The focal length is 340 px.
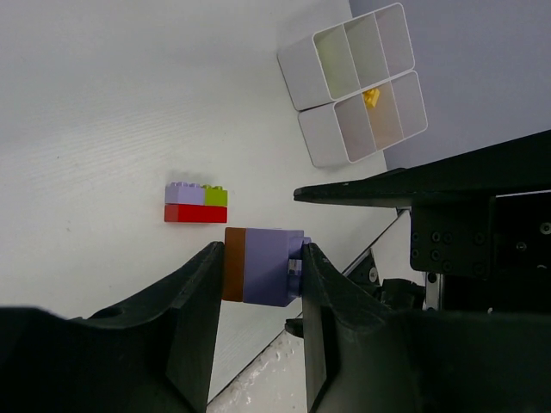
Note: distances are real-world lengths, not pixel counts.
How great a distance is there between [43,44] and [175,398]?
0.34 metres

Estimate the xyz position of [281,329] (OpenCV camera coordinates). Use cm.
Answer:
(1.5, 17.4, 49.6)

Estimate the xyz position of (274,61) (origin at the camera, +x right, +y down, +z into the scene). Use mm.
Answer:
(3, -219, 490)

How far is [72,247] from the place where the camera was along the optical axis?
1.012 ft

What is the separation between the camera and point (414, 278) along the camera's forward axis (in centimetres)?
80.1

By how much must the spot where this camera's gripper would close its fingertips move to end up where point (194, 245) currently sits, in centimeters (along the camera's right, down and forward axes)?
(-8.6, 2.3, 24.7)

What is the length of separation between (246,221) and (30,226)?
0.787 feet

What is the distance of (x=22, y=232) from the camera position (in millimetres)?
282

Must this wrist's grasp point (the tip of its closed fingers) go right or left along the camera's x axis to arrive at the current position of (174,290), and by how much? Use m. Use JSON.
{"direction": "left", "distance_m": 0.021}

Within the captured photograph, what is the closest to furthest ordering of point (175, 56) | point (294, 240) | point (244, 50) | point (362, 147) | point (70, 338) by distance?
1. point (70, 338)
2. point (294, 240)
3. point (175, 56)
4. point (244, 50)
5. point (362, 147)

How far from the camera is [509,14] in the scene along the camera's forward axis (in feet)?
1.73

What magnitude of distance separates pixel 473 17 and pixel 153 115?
55.1cm

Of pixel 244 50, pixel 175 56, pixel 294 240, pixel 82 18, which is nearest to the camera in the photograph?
pixel 294 240

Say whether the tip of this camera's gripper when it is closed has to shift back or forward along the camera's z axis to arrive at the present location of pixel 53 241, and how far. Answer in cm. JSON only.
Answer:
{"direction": "forward", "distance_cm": 14.9}

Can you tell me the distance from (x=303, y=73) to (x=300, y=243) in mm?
399

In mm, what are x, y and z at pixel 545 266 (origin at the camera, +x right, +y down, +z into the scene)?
(121, 24, 147)

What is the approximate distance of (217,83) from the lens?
0.42m

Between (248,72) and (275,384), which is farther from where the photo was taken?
(275,384)

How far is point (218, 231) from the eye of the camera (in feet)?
1.38

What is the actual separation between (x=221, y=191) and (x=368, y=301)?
1.041 ft

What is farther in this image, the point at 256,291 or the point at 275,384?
the point at 275,384

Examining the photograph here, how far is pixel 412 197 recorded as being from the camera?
0.15 meters

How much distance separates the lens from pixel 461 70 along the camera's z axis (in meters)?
0.60

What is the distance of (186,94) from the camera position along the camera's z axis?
0.39 m

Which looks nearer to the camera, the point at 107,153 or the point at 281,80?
the point at 107,153

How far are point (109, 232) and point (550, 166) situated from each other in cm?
33.8

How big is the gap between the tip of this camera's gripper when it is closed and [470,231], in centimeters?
10.3
